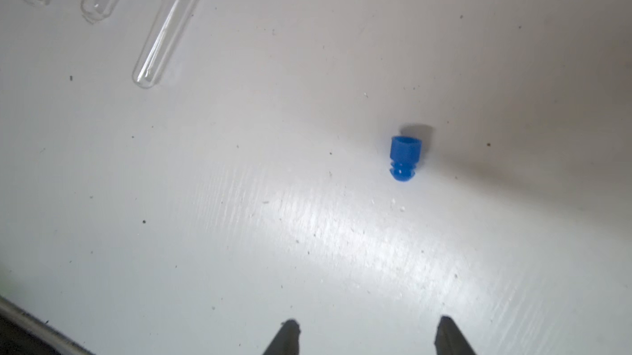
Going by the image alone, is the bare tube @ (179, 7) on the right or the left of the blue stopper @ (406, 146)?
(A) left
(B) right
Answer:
A
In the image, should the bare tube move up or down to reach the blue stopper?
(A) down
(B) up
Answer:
A
